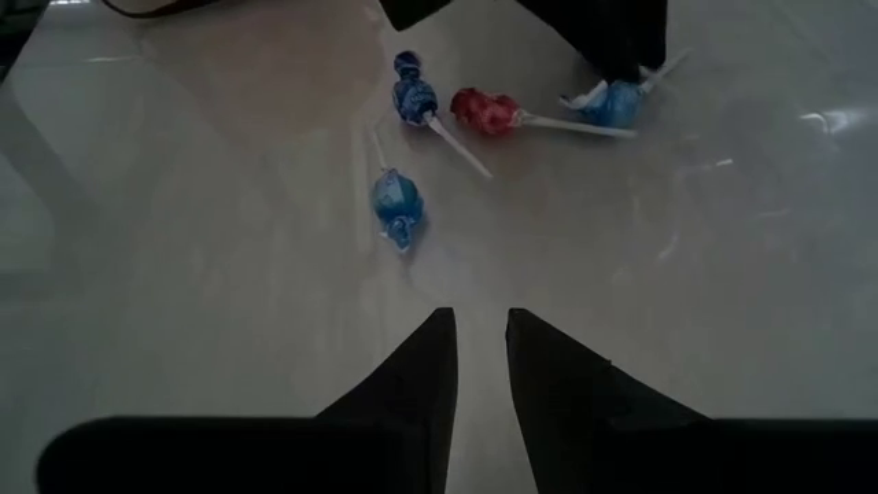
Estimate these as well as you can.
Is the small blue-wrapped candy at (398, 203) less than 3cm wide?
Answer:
Yes
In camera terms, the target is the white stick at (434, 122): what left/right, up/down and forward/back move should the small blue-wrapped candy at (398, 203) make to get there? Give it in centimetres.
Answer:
right 1.3, up 4.0, forward 3.0
